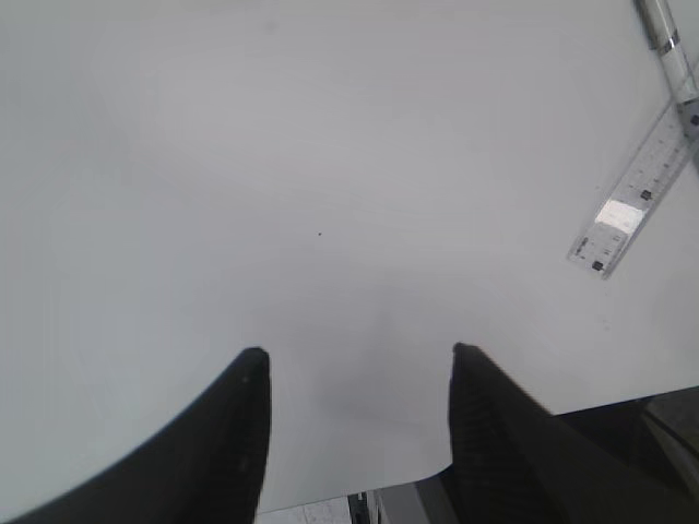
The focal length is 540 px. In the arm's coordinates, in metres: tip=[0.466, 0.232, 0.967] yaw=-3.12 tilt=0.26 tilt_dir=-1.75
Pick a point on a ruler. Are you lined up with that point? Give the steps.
Ruler: pixel (666, 152)
Spot straight below the gripper: (337, 259)
Offset right in the image ≈ 0.196 m
Offset up in the image ≈ 0.065 m
Image right, in the arm's axes = (cos(yaw), sin(yaw)) = (cos(-3.12), sin(-3.12)) = (-1.000, -0.022)
Image up, in the arm's axes = (-sin(yaw), cos(yaw)) = (0.022, -1.000)
Move = offset right × image right + offset up × image up = 0.196 × (-1.000, -0.022) + 0.065 × (0.022, -1.000) = (-0.195, -0.069) m
New position = tip + move = (0.466, 0.232) + (-0.195, -0.069) = (0.271, 0.163) m
Length of the move = √((-0.195)² + (-0.069)²) = 0.207 m
Lined up (within 0.02 m)? 0.207 ≥ 0.02, so no
